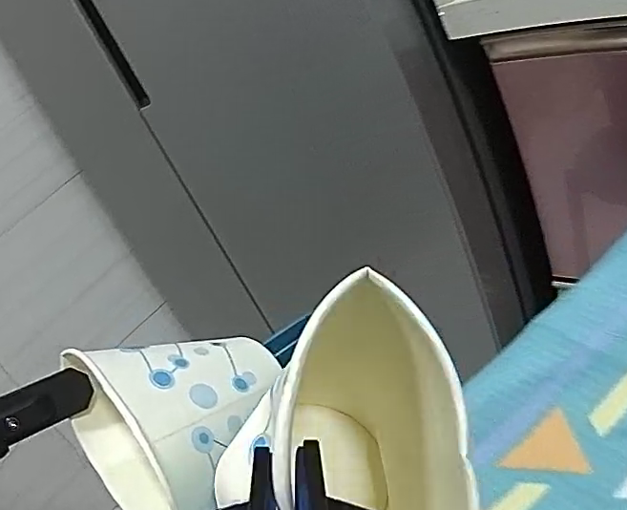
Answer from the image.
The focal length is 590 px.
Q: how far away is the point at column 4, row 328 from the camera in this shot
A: 1213 millimeters.
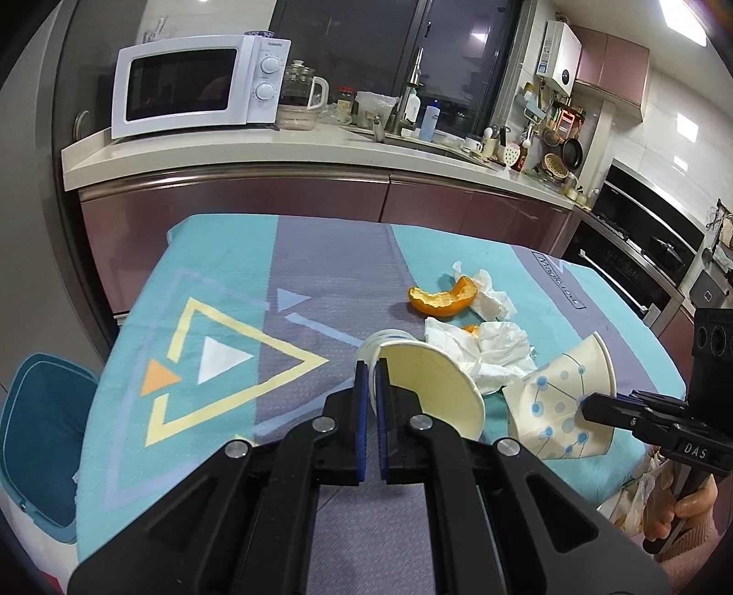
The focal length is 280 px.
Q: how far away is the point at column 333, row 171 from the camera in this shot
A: 575 millimeters.
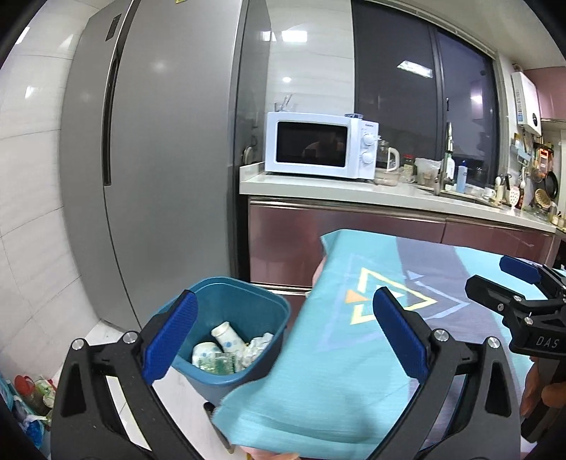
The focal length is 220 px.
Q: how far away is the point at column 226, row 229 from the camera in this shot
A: 612 millimeters.
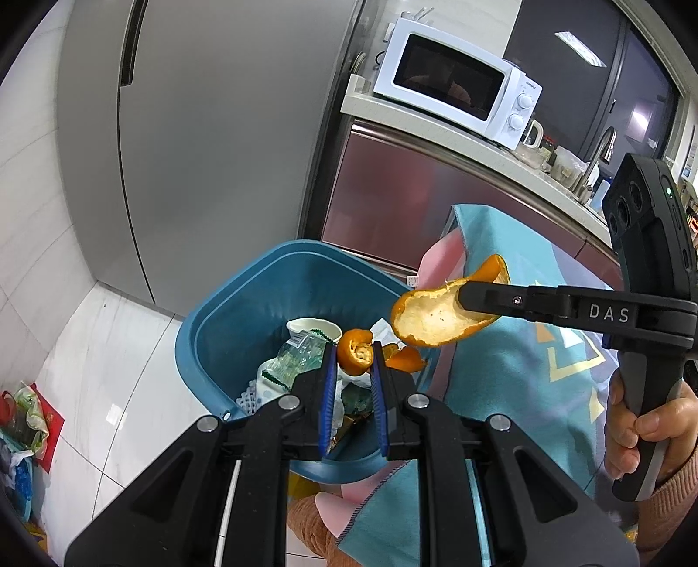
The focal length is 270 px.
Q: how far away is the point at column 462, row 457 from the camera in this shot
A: 52 millimeters.
